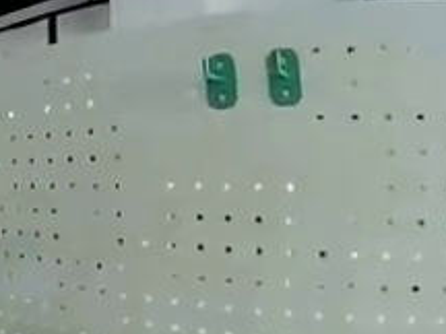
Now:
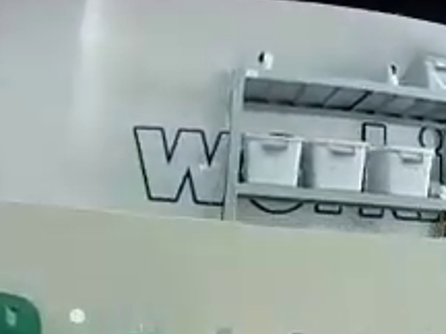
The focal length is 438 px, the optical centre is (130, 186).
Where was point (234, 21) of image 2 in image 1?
out of view
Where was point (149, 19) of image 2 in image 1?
out of view
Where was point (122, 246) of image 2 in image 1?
[326, 14]
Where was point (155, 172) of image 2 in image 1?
hidden
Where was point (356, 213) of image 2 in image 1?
out of view
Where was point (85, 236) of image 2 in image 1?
[308, 13]
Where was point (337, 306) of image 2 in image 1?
[424, 28]
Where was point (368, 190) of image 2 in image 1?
out of view
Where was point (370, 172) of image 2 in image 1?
out of view
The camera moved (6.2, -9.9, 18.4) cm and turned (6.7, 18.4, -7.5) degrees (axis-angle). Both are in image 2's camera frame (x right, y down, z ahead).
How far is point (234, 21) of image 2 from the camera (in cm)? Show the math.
Same point in image 1: out of view, so can't triangulate
Depth ~ 258.6 cm
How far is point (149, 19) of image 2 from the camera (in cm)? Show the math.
Same point in image 1: out of view, so can't triangulate
Depth ~ 271.2 cm
